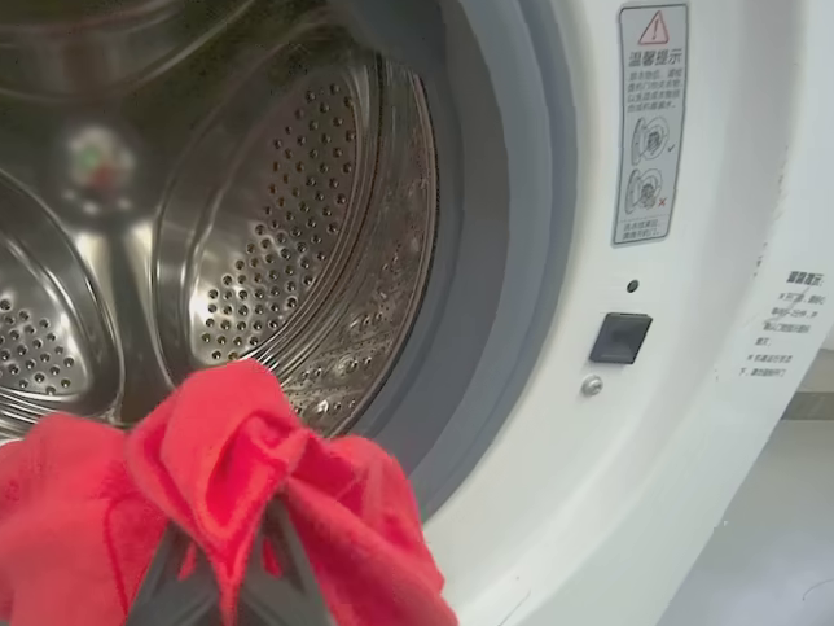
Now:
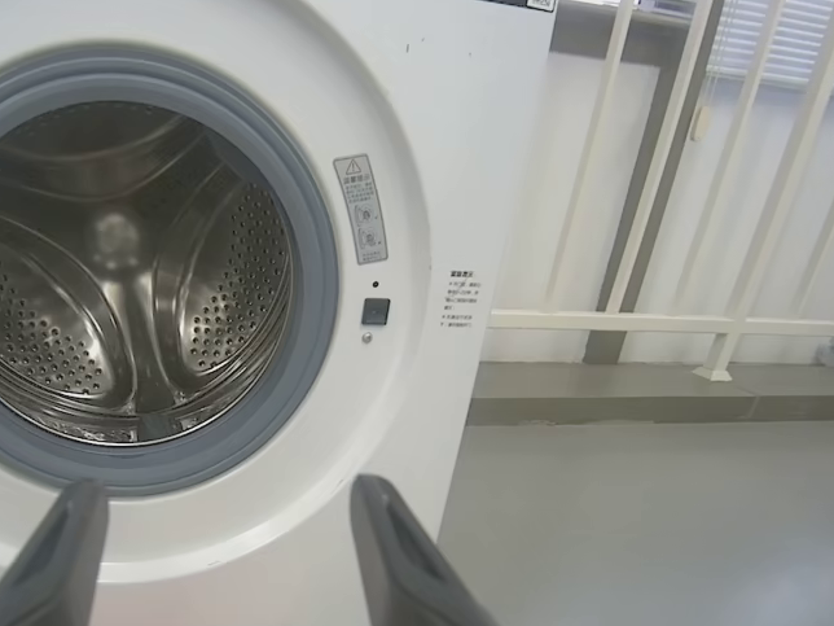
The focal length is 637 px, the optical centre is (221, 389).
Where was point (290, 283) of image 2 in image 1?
[465, 274]
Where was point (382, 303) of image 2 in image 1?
[635, 325]
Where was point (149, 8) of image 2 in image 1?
out of view
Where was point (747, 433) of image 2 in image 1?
[818, 443]
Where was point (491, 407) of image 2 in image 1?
hidden
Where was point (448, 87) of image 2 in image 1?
out of view
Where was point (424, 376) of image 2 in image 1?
[681, 461]
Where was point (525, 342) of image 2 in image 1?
hidden
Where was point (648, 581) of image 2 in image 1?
out of view
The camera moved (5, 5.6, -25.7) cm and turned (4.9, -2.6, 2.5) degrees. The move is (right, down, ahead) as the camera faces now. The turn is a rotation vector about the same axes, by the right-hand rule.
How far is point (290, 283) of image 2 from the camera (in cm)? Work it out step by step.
Same point in image 1: (465, 274)
Lens distortion: small
Corrected for the turn = (465, 274) rotated by (-4.9, 2.6, -2.5) degrees = (491, 317)
Parallax in x = 491 − 290 = 201 px
Pixels from centre = 491 − 221 = 270 px
Depth = (focal length × move right − pixels from centre × move ahead) ÷ parallax = (637 × 5 − 270 × (-25.7)) ÷ 201 = (3185 − (-6939)) ÷ 201 = 10124 ÷ 201 = 50.4 cm
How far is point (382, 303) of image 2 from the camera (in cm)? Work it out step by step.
Same point in image 1: (635, 325)
Lens distortion: small
Corrected for the turn = (635, 325) rotated by (-4.9, 2.6, -2.5) degrees = (672, 359)
Parallax in x = 672 − 382 = 290 px
Pixels from centre = 672 − 221 = 451 px
Depth = (focal length × move right − pixels from centre × move ahead) ÷ parallax = (637 × 5 − 451 × (-25.7)) ÷ 290 = (3185 − (-11590.7)) ÷ 290 = 14775.7 ÷ 290 = 51.0 cm
